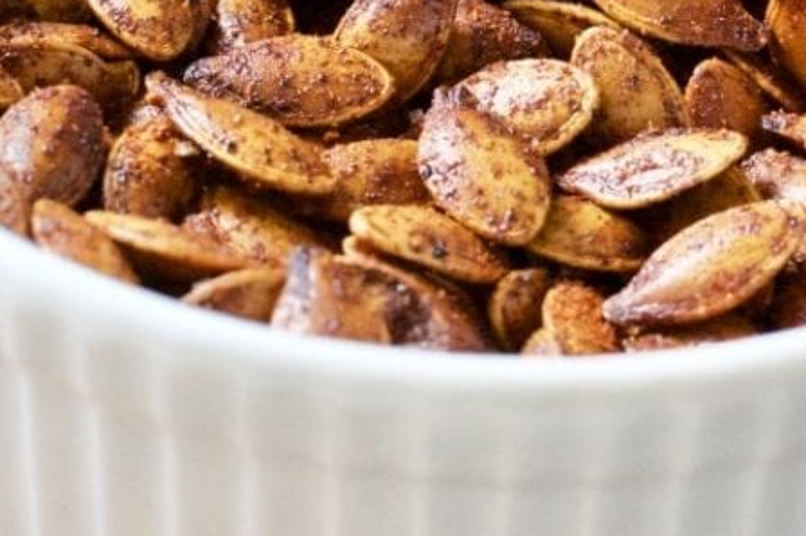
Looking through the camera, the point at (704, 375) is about 0.26 m away.
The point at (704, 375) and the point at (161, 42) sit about 0.07 m from each other.
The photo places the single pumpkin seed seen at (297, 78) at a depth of 0.30 m.
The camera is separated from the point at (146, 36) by 0.31 m.
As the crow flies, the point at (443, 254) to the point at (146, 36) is 0.04 m.
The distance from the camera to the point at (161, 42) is 0.31 m.
